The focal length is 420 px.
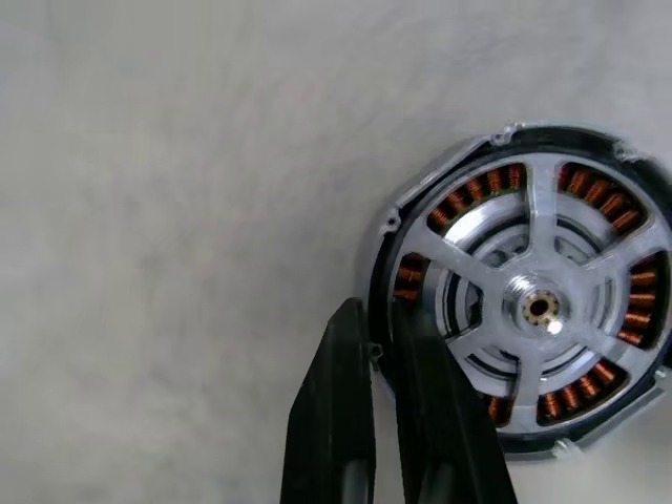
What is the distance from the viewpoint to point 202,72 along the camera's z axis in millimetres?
96

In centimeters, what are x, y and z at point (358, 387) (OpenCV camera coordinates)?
(0.5, 2.2, 6.8)

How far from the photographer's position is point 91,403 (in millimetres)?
97

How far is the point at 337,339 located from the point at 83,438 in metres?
0.07

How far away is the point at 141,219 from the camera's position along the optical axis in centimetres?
9.7

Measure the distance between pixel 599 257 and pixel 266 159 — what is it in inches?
3.22

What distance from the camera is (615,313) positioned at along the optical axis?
98mm

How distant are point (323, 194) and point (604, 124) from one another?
0.07 m

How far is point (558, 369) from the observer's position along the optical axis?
3.93 inches

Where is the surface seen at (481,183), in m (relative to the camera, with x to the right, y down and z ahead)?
(0.034, -0.016, 0.094)

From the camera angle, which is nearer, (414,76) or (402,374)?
(402,374)

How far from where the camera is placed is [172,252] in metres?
0.10

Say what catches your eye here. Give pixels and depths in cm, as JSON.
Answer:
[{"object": "spoked rotor", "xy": [536, 305], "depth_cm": 9.6}]

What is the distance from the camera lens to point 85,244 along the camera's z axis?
0.10 m

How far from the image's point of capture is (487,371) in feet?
0.33

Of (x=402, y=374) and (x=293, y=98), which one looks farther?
(x=293, y=98)
